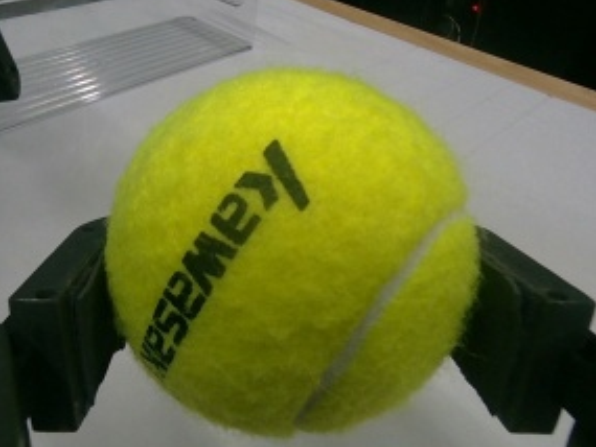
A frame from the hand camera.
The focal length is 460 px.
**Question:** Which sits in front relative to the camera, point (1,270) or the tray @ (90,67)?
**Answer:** Point (1,270)

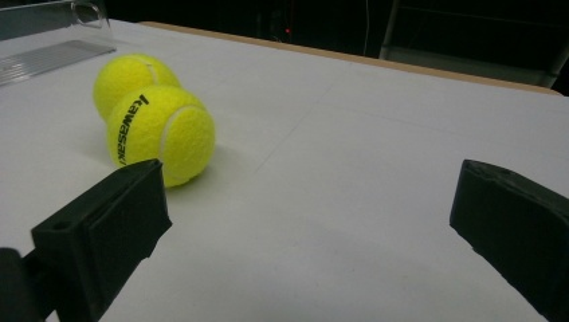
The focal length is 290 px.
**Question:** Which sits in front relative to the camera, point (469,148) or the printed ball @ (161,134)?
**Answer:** The printed ball @ (161,134)

